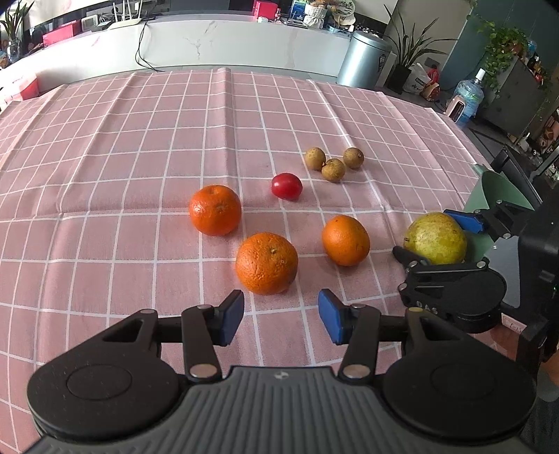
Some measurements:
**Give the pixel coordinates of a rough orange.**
(x=267, y=263)

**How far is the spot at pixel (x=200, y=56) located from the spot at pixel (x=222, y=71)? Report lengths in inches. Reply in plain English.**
My estimate is 47.1 inches.

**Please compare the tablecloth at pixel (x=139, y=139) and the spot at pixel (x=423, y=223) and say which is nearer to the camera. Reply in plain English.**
The spot at pixel (x=423, y=223) is closer to the camera.

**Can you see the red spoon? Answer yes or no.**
No

